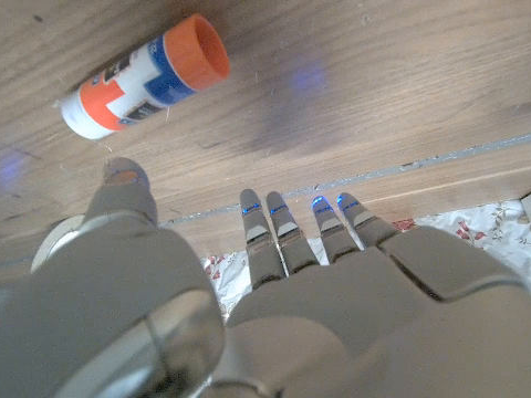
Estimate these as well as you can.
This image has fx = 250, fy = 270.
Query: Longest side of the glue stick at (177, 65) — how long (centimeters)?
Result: 9.8 centimeters
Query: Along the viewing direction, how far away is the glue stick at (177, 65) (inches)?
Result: 4.5 inches
